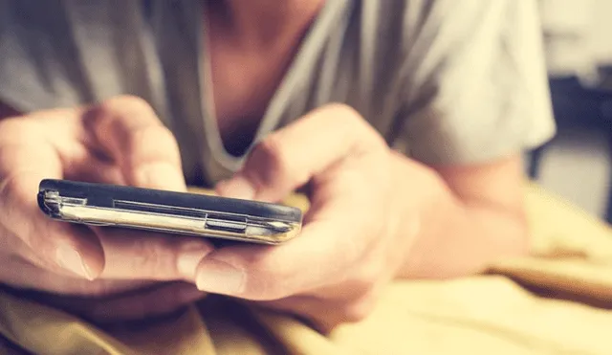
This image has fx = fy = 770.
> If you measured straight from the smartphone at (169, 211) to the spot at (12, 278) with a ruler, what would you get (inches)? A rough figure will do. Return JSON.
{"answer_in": 7}
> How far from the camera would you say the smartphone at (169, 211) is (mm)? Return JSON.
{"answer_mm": 340}
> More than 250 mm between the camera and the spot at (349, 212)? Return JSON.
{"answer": true}
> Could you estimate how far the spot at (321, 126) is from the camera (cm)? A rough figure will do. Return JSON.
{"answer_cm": 47}
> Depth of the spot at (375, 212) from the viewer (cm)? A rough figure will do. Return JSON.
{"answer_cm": 45}
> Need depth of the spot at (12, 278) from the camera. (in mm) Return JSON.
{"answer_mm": 458}
